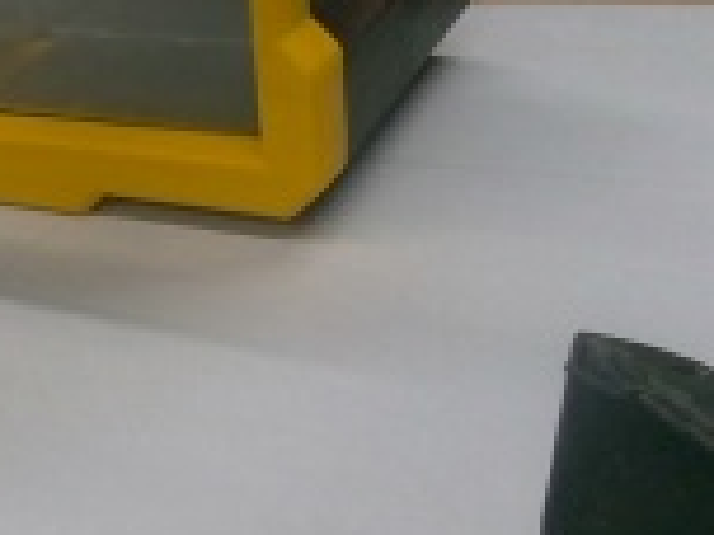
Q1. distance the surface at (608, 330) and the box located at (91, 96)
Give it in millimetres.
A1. ~153 millimetres

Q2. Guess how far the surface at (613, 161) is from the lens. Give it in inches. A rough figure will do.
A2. ~13 inches

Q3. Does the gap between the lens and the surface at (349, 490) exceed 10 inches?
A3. no

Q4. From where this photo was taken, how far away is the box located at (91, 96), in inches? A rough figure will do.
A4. ~11 inches

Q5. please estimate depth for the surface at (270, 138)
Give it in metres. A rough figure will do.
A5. ~0.27 metres

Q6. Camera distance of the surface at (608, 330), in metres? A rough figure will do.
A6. ~0.25 metres

